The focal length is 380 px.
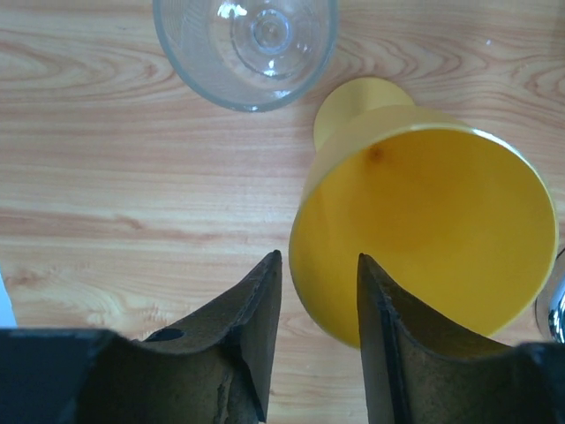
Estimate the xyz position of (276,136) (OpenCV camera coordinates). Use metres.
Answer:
(-0.003, -0.053, 0.270)

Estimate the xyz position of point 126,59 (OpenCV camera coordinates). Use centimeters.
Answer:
(-10.0, -9.9, 25.9)

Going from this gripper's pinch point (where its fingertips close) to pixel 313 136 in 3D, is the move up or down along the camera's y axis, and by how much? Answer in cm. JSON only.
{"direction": "up", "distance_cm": 7.2}

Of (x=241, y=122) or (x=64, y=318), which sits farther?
(x=64, y=318)

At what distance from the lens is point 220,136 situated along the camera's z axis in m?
0.273

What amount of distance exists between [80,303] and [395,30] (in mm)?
323

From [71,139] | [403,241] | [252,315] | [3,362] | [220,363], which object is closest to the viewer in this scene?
[3,362]

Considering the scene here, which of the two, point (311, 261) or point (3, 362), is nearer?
point (3, 362)

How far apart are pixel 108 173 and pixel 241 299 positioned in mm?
229

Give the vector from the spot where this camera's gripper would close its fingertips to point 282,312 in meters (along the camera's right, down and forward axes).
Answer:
(-0.013, 0.066, 0.177)

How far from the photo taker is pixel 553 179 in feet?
0.870

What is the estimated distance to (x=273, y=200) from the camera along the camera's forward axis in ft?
0.944

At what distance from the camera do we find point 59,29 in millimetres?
256

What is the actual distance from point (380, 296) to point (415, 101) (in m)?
0.195

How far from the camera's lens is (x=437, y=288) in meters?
0.140

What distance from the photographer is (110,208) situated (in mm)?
301

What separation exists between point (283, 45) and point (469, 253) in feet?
0.584

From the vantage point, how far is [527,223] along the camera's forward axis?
12.3 cm

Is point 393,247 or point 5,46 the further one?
point 5,46

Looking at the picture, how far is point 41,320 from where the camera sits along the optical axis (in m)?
0.345

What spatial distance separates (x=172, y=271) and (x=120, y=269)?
0.137 feet

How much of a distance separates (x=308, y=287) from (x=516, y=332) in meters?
0.283

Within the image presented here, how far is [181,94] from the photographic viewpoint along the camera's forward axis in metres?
0.265

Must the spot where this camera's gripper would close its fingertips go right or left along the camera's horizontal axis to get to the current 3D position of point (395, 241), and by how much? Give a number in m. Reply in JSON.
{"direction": "right", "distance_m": 0.035}

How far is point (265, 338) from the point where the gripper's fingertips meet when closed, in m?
0.051

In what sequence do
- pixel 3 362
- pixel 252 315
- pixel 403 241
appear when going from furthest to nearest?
pixel 403 241, pixel 252 315, pixel 3 362

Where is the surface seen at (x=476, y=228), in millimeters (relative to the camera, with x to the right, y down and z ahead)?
(75, 6, 140)
